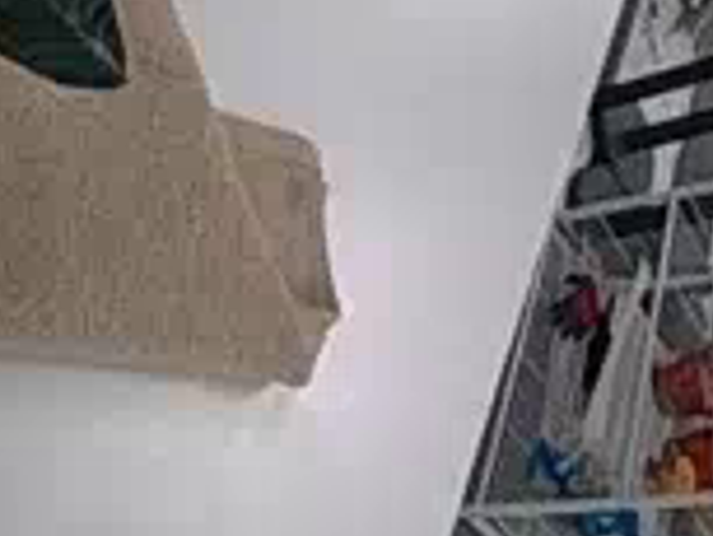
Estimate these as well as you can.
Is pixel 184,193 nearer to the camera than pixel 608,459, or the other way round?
Pixel 184,193.
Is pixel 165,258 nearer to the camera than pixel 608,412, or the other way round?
Pixel 165,258.
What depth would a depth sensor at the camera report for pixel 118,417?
0.34 m.
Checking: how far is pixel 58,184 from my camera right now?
0.32 m.
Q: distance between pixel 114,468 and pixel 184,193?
0.09 m.
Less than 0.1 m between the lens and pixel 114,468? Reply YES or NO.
NO.
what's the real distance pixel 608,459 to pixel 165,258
1.82 m.
